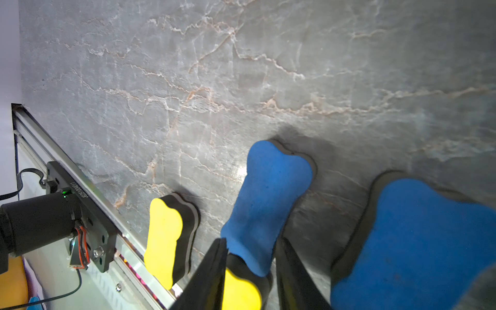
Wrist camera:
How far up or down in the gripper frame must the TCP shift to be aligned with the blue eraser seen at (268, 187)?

3.2 cm up

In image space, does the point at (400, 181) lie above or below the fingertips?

above

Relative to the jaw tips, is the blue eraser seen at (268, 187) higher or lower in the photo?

higher

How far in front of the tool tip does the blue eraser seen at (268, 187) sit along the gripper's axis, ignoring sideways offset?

1.0 cm

